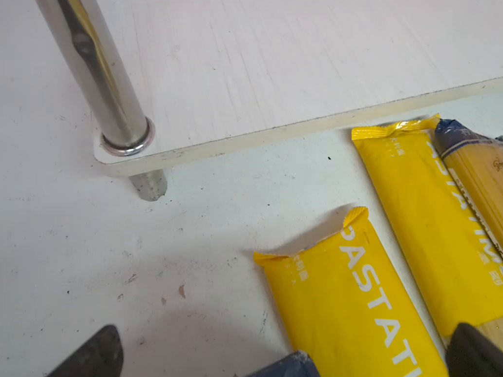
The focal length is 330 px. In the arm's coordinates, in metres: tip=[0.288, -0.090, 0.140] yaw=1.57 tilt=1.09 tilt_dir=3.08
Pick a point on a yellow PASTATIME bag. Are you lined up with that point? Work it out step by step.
Yellow PASTATIME bag: at (471, 290)
Going straight down, the gripper lands at: (266, 368)
Error right in the image ≈ 0.134 m
Error up in the image ≈ 0.043 m
Image right, in the arm's axes = (cos(yaw), sin(yaw)) = (cos(1.57), sin(1.57)) = (0.001, 1.000)
Image up, in the arm's axes = (-sin(yaw), cos(yaw)) = (-1.000, 0.001)
Move = error right * image right + error up * image up = 0.134 * (0.001, 1.000) + 0.043 * (-1.000, 0.001) = (-0.043, 0.134) m
New position = tip + move = (0.288, -0.090) + (-0.043, 0.134) = (0.245, 0.044) m
Distance to move = sqrt((-0.043)^2 + 0.134^2) = 0.141 m
Lined up (within 0.02 m)? 0.141 >= 0.02, so no
